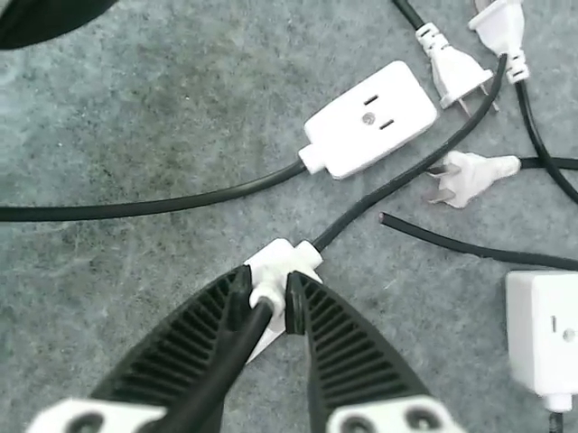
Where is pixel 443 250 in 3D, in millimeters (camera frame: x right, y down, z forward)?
(67, 15, 187)

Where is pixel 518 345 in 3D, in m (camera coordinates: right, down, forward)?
(0.096, 0.056, 0.176)

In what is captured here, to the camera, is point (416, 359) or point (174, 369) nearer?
point (174, 369)

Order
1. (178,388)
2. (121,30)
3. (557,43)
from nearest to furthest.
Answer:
(178,388), (121,30), (557,43)

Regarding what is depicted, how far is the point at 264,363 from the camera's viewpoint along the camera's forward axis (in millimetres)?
171

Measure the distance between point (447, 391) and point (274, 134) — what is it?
0.450 feet

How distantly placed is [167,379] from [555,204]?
193 mm

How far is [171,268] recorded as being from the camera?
0.565ft

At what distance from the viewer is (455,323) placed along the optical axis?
183mm

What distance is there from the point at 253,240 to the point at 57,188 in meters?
0.085

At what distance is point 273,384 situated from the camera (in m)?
0.170

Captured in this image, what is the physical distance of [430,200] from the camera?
0.190 meters

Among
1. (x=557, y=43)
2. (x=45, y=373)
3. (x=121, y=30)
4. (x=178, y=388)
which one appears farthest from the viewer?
(x=557, y=43)

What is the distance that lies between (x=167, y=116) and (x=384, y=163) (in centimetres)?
10.1

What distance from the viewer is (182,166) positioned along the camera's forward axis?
0.179m

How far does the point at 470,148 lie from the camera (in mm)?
196

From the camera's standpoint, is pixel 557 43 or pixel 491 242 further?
pixel 557 43

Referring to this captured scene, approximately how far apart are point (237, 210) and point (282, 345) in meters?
0.061

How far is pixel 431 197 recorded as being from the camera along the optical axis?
0.624 feet

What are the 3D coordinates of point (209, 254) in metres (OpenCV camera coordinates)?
(-0.038, 0.016, 0.175)

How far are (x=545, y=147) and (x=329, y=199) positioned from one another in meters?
0.112

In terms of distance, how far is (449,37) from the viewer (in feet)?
0.670

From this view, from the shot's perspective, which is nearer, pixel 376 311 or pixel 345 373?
pixel 345 373
